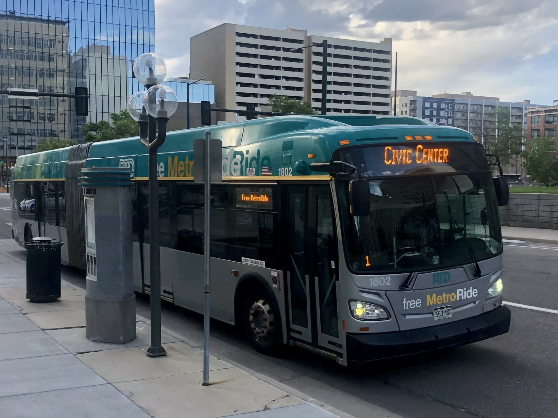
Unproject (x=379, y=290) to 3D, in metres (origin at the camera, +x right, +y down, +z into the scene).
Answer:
(1.05, 0.85, 6.44)

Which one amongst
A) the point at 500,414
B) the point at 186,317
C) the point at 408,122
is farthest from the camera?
the point at 186,317

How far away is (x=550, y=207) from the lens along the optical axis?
24049 millimetres

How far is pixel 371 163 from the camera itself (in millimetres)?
6632

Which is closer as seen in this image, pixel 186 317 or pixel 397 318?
pixel 397 318

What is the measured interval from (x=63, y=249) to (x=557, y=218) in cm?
1844

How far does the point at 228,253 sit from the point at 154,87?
2552 mm

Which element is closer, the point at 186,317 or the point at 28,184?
the point at 186,317

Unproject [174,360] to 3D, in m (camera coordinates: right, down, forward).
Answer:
(-1.26, 1.82, 7.30)

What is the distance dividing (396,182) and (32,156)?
44.3ft

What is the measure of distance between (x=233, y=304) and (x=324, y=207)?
239 cm

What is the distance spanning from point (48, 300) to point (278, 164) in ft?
18.1

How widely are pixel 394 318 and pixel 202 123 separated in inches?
691

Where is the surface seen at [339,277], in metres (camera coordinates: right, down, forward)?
(0.64, 0.73, 6.55)

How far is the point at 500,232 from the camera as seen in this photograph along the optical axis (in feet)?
24.6

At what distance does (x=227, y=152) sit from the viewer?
8.58 m

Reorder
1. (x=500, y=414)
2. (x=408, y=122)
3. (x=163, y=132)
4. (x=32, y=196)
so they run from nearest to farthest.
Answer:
(x=500, y=414)
(x=163, y=132)
(x=408, y=122)
(x=32, y=196)

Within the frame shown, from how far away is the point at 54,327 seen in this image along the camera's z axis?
885 centimetres

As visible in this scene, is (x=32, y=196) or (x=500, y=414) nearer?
(x=500, y=414)

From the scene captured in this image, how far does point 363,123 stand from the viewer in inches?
306

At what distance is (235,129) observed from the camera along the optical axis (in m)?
8.62

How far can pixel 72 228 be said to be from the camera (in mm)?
13466

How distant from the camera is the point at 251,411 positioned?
5565 mm
